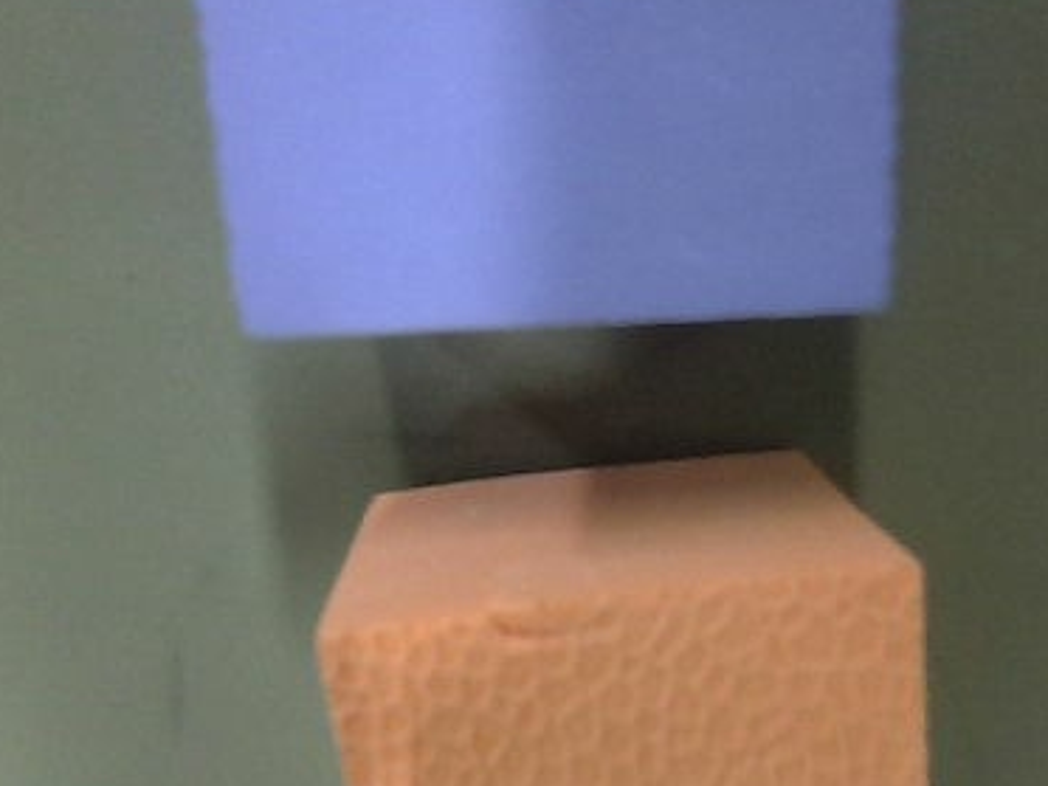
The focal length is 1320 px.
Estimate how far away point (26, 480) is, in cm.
18.8
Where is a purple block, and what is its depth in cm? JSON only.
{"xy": [528, 97], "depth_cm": 11.6}
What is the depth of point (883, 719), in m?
0.13
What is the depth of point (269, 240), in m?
0.12
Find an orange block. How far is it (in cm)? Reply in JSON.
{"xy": [629, 691], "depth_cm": 13.0}
